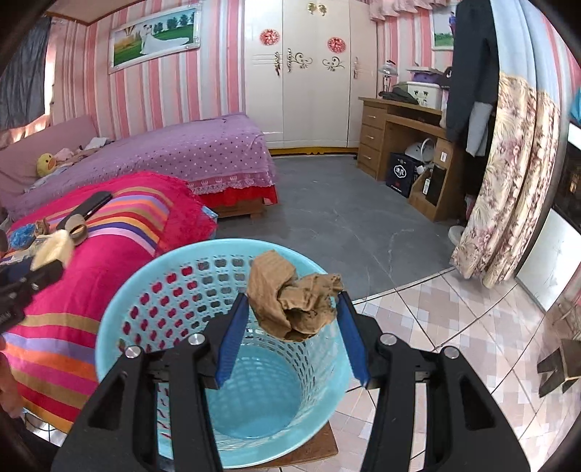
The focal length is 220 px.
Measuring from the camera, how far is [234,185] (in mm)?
1063

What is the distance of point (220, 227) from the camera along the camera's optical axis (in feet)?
3.978

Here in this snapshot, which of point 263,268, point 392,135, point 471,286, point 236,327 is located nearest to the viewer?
point 236,327

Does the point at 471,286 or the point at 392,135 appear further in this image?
the point at 392,135

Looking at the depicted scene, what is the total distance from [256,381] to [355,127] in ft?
8.949

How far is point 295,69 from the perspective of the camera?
1.868 meters

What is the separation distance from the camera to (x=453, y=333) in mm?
630

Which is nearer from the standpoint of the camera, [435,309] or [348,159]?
[435,309]

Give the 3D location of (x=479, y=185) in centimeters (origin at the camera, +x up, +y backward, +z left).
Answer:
(33.1, -100.1, -117.5)

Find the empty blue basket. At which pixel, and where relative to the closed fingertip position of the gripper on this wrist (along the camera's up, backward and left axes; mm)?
[152,290], offset (-26, -99, 169)

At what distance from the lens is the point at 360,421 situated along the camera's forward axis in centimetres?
44.3

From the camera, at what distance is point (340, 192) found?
5.250 ft

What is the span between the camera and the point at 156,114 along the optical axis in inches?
86.28

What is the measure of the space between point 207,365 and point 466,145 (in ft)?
4.491

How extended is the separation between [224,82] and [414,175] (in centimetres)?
243.6

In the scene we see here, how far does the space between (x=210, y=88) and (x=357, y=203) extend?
7.699 ft

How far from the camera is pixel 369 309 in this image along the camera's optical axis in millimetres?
766

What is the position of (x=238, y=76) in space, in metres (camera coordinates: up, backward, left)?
(2.057, -2.229, 0.672)
